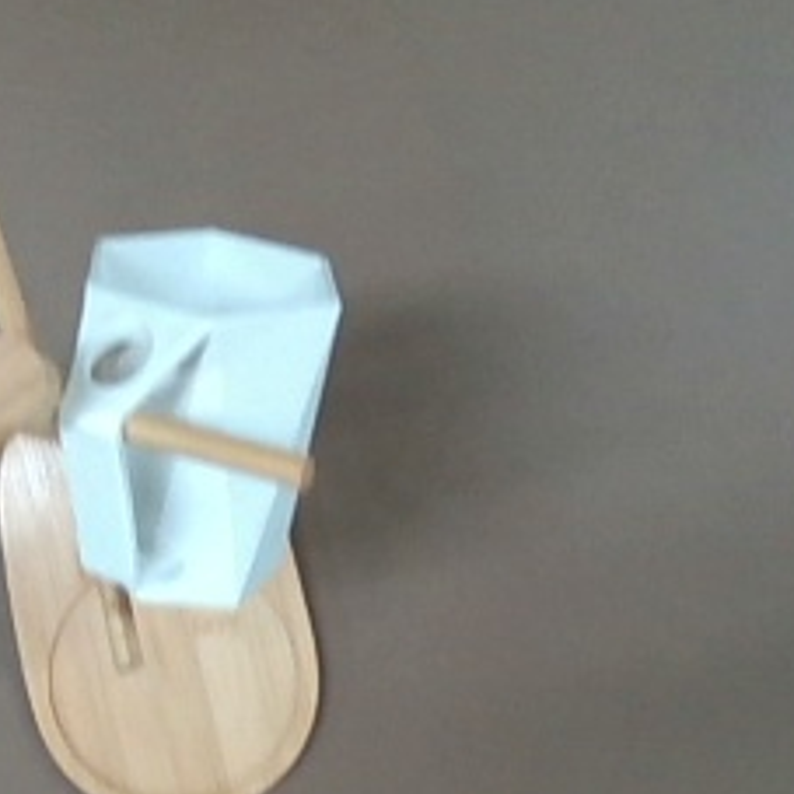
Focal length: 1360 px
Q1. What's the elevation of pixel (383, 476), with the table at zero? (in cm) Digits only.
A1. 0.0

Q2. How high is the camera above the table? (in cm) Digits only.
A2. 65.3

